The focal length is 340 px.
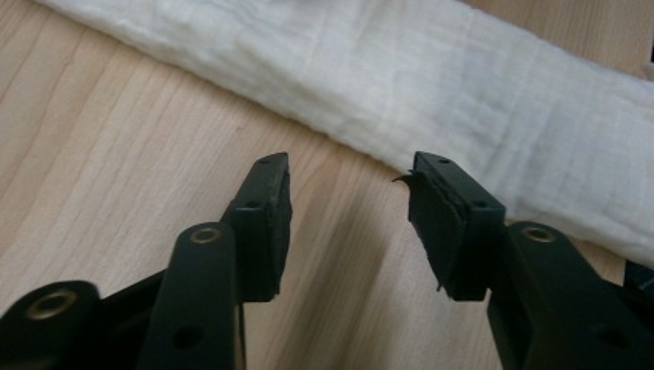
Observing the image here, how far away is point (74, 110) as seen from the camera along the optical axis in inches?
5.03

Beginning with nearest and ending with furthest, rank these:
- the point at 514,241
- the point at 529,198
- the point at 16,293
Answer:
the point at 514,241 < the point at 16,293 < the point at 529,198

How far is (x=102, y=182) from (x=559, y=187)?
0.17 m

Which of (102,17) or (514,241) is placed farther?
(102,17)

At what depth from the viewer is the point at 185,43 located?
13.1 cm

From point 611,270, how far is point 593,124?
0.198 feet

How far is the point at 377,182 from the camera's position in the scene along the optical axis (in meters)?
0.13

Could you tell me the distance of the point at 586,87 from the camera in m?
0.15

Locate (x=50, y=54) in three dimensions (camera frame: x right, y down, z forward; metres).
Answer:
(-0.111, -0.052, 0.134)

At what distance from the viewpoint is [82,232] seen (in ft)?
0.38

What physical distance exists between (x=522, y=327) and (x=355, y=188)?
0.07 m

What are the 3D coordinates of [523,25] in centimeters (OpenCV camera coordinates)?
(9.4, -7.7, 15.9)

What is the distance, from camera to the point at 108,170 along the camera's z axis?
12.2 centimetres

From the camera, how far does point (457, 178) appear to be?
0.09m

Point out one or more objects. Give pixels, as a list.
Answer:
- cloth (432,85)

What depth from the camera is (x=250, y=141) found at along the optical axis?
0.13m

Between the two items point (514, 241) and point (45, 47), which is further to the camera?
point (45, 47)

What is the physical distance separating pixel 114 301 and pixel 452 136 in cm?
12.1
